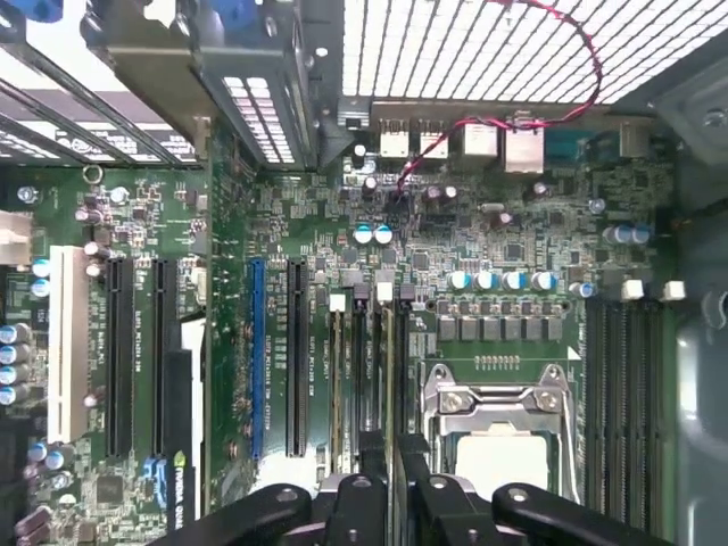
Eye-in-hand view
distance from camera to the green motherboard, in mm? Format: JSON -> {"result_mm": 214}
